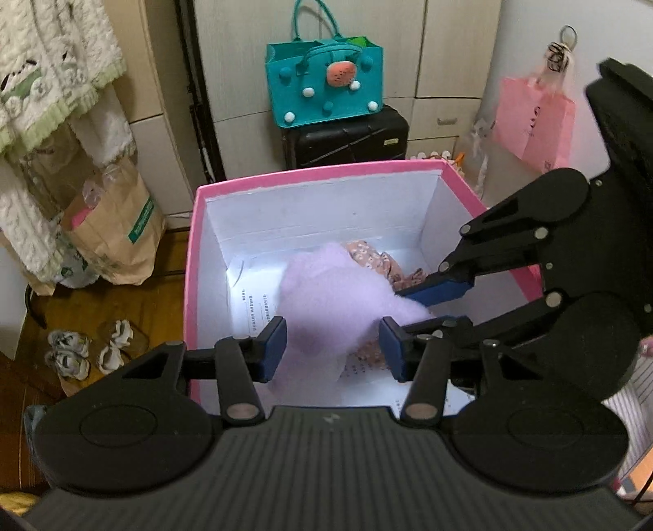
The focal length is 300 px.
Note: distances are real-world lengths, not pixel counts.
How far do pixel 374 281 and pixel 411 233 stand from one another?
133mm

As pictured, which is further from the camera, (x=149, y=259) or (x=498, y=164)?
(x=498, y=164)

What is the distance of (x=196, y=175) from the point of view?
1.125m

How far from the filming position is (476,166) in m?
1.112

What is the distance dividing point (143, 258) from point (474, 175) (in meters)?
1.279

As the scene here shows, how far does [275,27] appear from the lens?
66.1cm

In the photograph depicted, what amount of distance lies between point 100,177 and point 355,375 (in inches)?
37.71

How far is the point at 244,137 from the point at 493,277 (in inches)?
34.90

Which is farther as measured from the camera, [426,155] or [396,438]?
[426,155]

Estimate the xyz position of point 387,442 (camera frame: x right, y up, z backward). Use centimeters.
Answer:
(1.1, -3.5, -4.8)

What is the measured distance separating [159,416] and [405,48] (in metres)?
1.068

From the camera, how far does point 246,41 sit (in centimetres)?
66.7

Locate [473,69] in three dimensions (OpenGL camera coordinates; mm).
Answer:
(548, 696, -916)

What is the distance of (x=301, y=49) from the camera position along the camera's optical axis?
679 mm

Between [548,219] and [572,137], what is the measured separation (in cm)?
89.2

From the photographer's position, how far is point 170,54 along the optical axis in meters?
0.770

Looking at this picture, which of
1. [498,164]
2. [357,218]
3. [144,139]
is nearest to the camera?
[357,218]

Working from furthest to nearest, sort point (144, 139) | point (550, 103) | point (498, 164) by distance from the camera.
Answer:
1. point (498, 164)
2. point (144, 139)
3. point (550, 103)

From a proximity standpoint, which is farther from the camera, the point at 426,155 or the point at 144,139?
the point at 426,155

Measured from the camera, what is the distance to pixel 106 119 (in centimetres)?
69.2

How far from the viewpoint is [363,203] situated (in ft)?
0.827

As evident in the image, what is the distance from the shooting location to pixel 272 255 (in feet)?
0.908

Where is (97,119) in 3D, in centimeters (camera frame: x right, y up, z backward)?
(-70.6, 40.2, -66.0)
